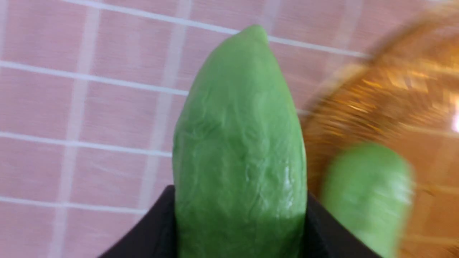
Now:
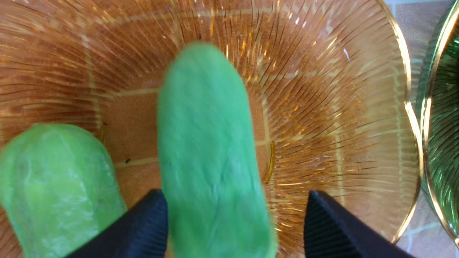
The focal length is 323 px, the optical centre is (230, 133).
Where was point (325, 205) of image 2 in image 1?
on the gripper
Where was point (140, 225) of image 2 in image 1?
on the gripper
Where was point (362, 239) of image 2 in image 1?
on the gripper
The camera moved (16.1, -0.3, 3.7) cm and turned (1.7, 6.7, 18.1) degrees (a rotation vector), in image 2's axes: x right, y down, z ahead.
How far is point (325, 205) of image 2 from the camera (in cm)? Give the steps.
Same point in image 1: it moves with the camera, so can't triangulate
Estimated depth ≈ 10.1 cm
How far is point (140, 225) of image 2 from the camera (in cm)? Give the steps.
Same point in image 1: it moves with the camera, so can't triangulate
Estimated depth ≈ 8.8 cm
